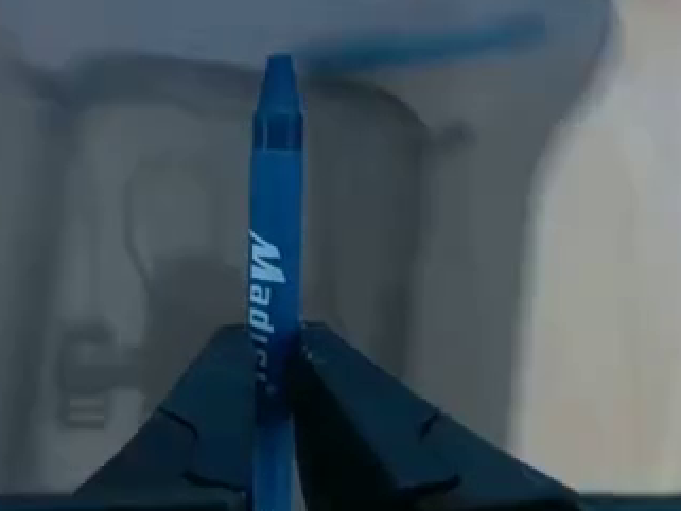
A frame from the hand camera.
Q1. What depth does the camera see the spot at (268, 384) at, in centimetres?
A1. 9.8 centimeters

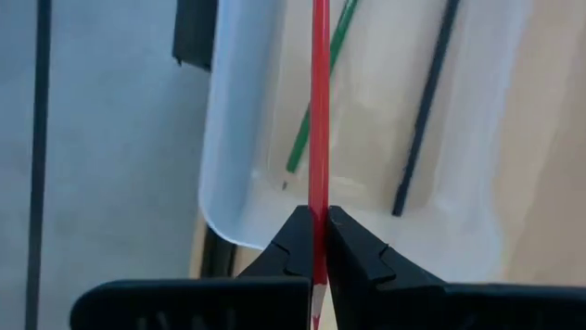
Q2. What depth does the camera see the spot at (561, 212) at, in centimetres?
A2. 18.7 centimeters

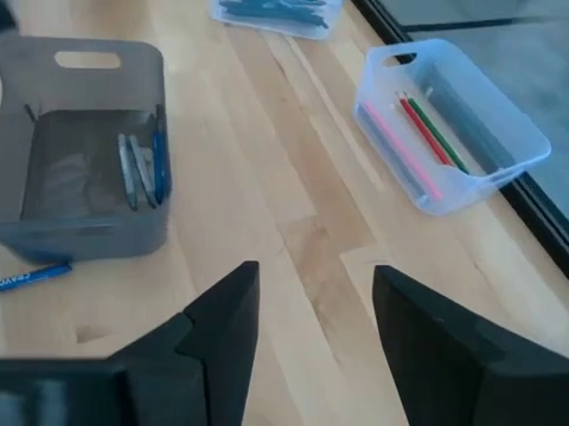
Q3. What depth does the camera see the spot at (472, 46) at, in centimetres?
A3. 227.1 centimeters

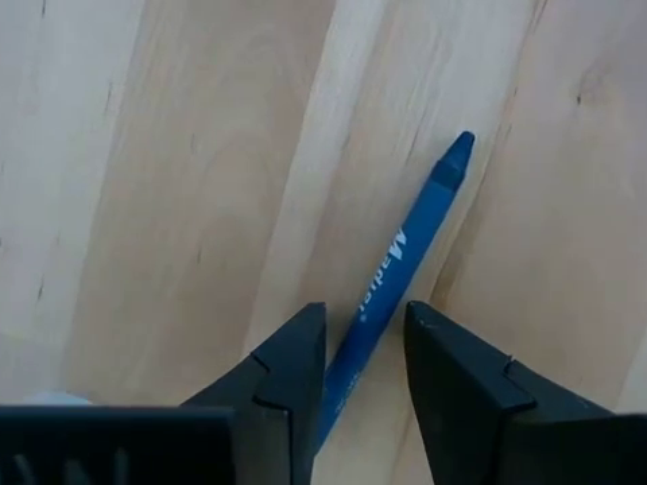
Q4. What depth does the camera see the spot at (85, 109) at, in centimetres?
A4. 11.0 centimeters

